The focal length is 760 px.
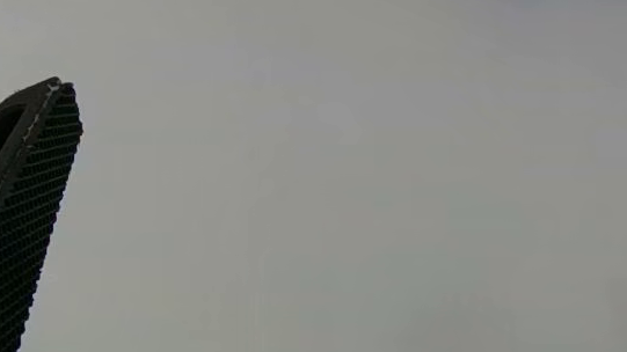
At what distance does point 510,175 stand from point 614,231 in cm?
4.7

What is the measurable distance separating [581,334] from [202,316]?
0.430 feet

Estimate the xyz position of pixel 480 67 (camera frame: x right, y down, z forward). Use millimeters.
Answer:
(85, -56, 383)

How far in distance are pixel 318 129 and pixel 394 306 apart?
0.10 metres

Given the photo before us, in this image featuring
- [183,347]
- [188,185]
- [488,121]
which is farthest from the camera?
[488,121]

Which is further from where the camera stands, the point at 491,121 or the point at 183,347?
the point at 491,121

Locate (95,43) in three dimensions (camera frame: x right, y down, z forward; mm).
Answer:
(-109, -67, 372)

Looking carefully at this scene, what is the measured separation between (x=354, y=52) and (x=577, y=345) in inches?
7.29

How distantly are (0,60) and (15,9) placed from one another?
4.7 centimetres

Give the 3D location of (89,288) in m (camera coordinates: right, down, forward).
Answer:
(-0.077, 0.039, 0.263)

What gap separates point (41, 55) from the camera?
0.36 meters

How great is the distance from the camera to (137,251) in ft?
0.91

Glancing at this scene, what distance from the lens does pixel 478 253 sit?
290mm

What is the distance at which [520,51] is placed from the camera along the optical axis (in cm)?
40.0

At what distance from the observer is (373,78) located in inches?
14.57

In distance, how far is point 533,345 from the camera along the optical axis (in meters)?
0.26

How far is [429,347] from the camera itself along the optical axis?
0.26 m

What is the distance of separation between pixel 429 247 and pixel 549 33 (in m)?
0.18

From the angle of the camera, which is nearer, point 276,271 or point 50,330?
point 50,330

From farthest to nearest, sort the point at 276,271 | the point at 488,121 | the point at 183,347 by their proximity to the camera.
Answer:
the point at 488,121, the point at 276,271, the point at 183,347

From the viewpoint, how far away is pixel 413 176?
31.9cm

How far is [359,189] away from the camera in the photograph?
31.0 cm
